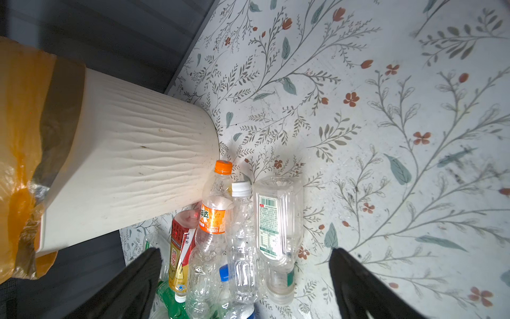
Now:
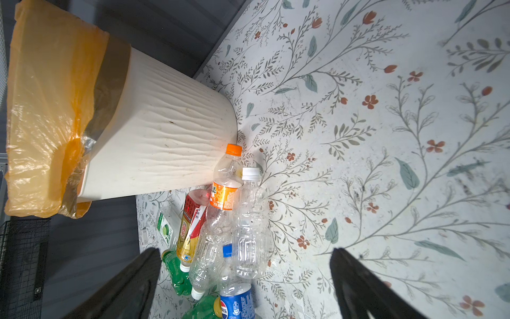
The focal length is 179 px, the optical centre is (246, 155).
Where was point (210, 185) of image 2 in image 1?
[198, 205]
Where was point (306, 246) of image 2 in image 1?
[306, 256]
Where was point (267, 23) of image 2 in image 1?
[236, 28]
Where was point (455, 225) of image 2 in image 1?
[453, 216]
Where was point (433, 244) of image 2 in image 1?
[433, 238]
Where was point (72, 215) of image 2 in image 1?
[32, 276]
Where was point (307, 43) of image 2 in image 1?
[279, 45]
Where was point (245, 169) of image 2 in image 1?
[234, 185]
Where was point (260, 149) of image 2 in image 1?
[246, 159]
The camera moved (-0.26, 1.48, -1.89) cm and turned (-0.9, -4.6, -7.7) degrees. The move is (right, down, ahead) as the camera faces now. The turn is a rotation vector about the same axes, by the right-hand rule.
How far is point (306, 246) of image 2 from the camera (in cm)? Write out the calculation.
In image 1: (306, 256)
Lens distortion: small, but non-square pixels can throw off triangulation
Estimated depth: about 27.2 cm
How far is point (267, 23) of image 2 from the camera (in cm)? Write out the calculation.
In image 1: (236, 28)
Lens distortion: small, but non-square pixels can throw off triangulation
Estimated depth: about 35.2 cm
